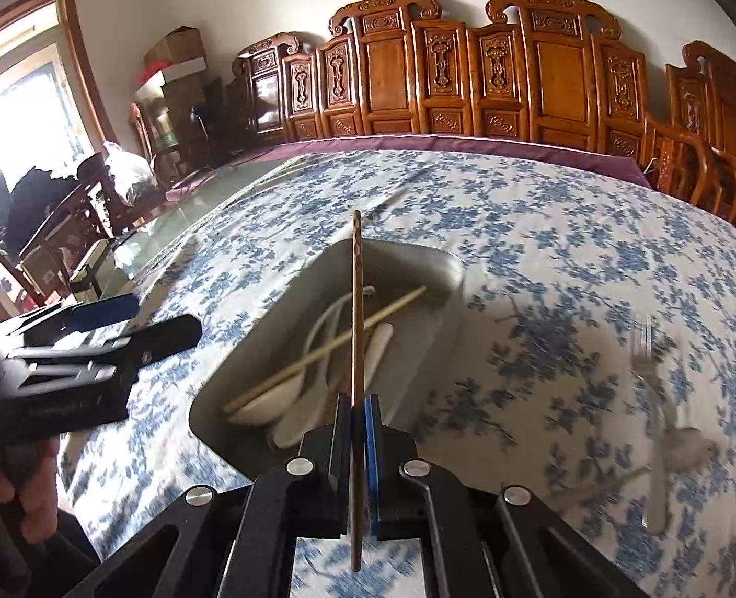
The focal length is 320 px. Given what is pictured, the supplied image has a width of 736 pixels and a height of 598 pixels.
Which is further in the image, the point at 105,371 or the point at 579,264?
the point at 579,264

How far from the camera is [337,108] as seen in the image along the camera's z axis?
130.5 cm

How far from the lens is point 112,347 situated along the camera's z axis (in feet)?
0.319

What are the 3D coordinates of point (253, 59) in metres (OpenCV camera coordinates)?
(-0.611, -1.354, 1.344)

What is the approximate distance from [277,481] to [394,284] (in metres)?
0.235

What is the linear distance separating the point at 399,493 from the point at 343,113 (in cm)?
153.8

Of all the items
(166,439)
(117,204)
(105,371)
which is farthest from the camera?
(117,204)

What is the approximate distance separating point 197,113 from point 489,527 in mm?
1923

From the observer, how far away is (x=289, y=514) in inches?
2.34

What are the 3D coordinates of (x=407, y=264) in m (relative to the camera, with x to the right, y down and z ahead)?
(0.034, -0.029, 0.272)

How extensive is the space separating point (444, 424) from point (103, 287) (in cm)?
64.7

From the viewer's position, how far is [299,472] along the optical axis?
2.86 inches

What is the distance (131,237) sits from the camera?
66.6cm

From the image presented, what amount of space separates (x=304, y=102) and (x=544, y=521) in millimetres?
1708

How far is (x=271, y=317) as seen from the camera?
232 mm

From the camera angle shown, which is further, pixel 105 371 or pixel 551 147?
pixel 551 147

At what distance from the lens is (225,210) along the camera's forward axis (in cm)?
58.1

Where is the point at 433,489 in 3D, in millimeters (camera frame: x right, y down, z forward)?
(16, 46, 67)

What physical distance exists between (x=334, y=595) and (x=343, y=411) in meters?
0.127

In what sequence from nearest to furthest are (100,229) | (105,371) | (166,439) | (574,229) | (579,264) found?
1. (105,371)
2. (166,439)
3. (579,264)
4. (574,229)
5. (100,229)

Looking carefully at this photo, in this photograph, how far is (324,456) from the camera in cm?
8.4

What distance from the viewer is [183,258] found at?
0.452 m

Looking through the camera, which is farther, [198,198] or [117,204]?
[117,204]
